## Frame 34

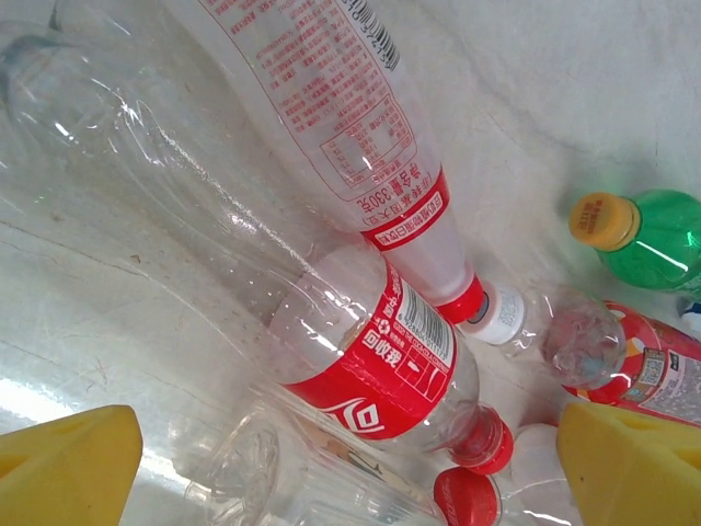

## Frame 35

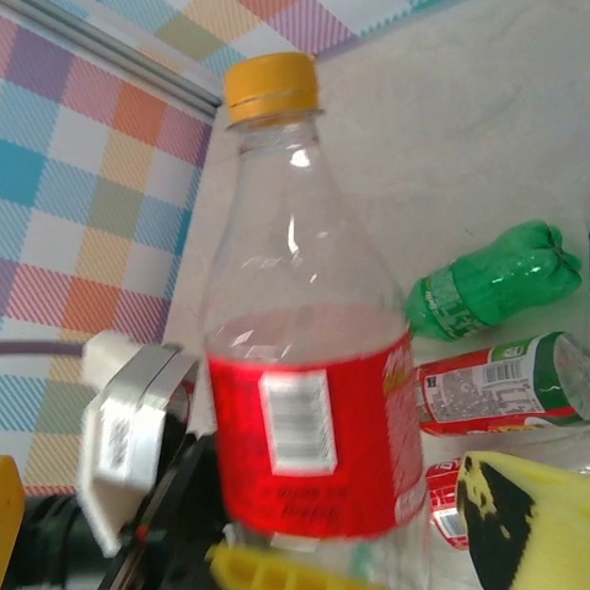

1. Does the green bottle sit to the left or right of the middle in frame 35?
Right.
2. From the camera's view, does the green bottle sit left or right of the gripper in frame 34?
Right.
